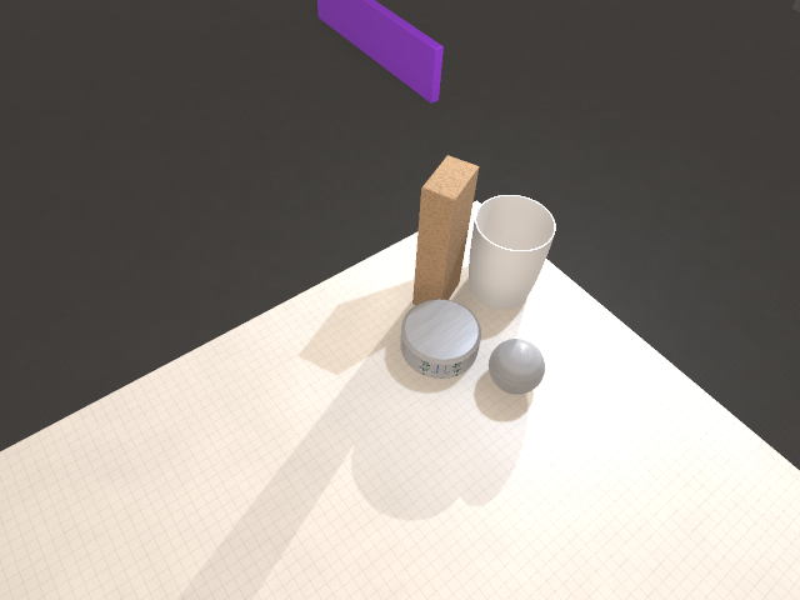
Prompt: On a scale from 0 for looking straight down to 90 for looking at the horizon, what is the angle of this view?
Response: 38 degrees

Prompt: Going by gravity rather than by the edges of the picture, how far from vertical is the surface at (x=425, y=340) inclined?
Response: 90 degrees

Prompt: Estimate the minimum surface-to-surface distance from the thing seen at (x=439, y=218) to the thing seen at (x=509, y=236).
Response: 0.5 centimetres

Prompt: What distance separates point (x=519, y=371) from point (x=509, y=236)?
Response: 19.0 centimetres

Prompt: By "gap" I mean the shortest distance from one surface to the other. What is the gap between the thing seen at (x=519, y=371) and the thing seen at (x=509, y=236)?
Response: 6.4 centimetres

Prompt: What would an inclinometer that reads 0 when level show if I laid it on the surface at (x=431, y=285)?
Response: 90 degrees

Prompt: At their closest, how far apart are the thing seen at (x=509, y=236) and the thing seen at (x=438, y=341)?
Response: 3.6 centimetres

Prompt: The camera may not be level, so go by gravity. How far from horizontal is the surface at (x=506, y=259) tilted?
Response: 89 degrees

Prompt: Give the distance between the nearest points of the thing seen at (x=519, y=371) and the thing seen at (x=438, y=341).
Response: 1.5 centimetres

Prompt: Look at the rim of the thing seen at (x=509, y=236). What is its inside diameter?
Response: 8.2 centimetres

